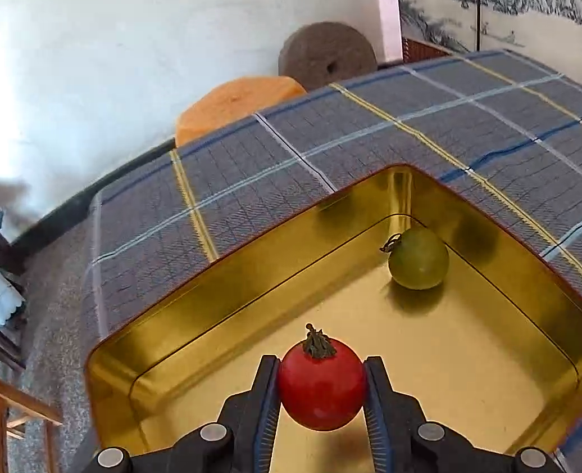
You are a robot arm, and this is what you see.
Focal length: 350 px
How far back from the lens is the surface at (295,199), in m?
0.282 m
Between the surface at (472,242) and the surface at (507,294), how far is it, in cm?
3.9 cm
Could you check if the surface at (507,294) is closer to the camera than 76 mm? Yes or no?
no
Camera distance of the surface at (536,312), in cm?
15.6 cm
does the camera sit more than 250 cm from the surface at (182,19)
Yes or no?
no
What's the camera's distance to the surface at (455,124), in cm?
31.5 cm
